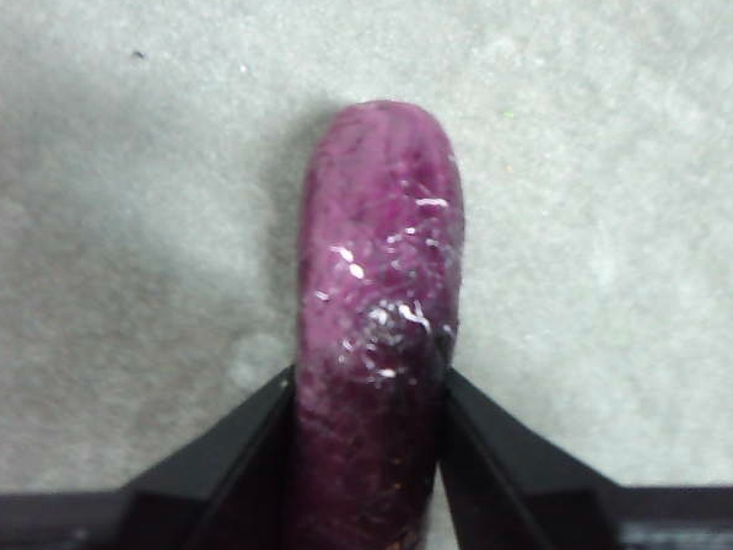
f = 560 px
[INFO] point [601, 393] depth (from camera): 153 mm
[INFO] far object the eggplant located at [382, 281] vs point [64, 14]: Point [64, 14]
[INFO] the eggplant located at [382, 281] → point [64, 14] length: 138 mm
